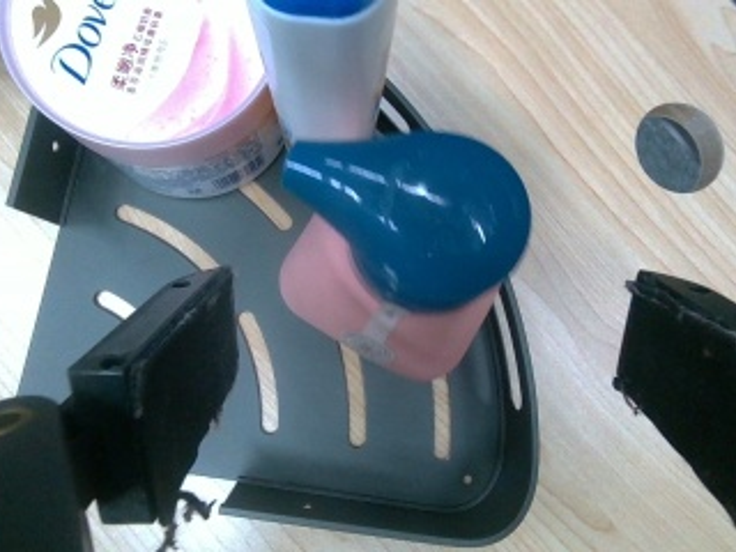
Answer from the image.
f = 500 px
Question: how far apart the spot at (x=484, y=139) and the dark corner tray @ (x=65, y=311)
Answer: 217 millimetres

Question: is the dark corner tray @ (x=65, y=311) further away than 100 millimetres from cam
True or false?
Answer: true

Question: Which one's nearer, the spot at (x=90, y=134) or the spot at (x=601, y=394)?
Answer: the spot at (x=90, y=134)

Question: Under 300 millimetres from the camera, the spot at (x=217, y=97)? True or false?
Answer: true

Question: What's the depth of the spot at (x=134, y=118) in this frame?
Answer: 170 millimetres

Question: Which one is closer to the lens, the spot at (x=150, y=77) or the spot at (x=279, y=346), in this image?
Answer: the spot at (x=150, y=77)

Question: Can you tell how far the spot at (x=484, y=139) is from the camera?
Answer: 254 millimetres

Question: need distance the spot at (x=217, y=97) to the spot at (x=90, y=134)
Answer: 44 millimetres

